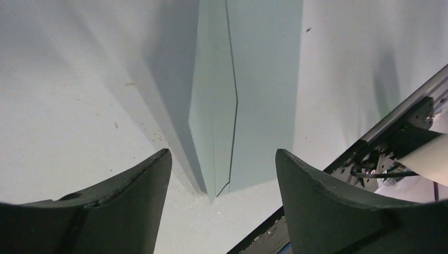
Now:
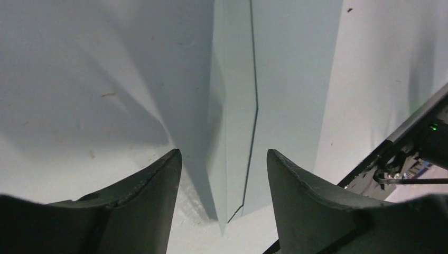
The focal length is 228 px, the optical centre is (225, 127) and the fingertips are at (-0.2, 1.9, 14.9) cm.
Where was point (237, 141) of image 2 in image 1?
[222, 127]
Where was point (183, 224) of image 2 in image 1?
[179, 191]
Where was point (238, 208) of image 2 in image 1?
[225, 184]
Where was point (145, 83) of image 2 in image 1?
[154, 78]
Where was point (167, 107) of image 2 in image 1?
[169, 96]
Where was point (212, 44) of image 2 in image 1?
[195, 47]
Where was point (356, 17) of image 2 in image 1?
[315, 35]
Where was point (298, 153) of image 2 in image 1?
[276, 143]
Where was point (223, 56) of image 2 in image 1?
[208, 60]
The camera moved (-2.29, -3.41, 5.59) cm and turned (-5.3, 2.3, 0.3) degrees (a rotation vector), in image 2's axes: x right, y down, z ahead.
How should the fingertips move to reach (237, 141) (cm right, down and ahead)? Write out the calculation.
In image 1: (222, 127)
Lens distortion: small
With the camera's turn undone = (222, 127) rotated by (5.3, -2.3, -0.3) degrees = (213, 106)
Disparity in y = 106 − 141 = -35 px
Pixels from centre = 106 − 127 = -21 px
Depth = (focal length × move down − pixels from centre × move ahead) / disparity = (228 × (-3.41) − (-21) × 5.59) / (-35) = (-777.48 − (-117.39)) / (-35) = -660.09 / (-35) = 18.9 cm
Right of the camera = (x − centre x) × depth / focal length = (237 − 225) × 18.9 / 228 = 1.0 cm
Down from the camera = (y − centre y) × depth / focal length = (141 − 127) × 18.9 / 228 = 1.2 cm
From the fingertips = (right, down, depth) − fingertips = (1.0, 1.2, 18.9) − (-0.2, 1.9, 14.9) = (1.2, -0.7, 4.0) cm
Between the fingers? no
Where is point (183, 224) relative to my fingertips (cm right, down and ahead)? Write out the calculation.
In image 1: (179, 191)
Lens distortion: small
With the camera's turn undone = (179, 191) rotated by (5.3, -2.3, -0.3) degrees = (171, 169)
Disparity in y = 169 − 224 = -55 px
Pixels from centre = 169 − 127 = 42 px
Depth = (focal length × move down − pixels from centre × move ahead) / disparity = (228 × (-3.41) − 42 × 5.59) / (-55) = (-777.48 − 234.78) / (-55) = -1012.26 / (-55) = 18.4 cm
Right of the camera = (x − centre x) × depth / focal length = (183 − 225) × 18.4 / 228 = -3.4 cm
Down from the camera = (y − centre y) × depth / focal length = (224 − 127) × 18.4 / 228 = 7.8 cm
From the fingertips = (right, down, depth) − fingertips = (-3.4, 7.8, 18.4) − (-0.2, 1.9, 14.9) = (-3.2, 5.9, 3.5) cm
Between the fingers? no
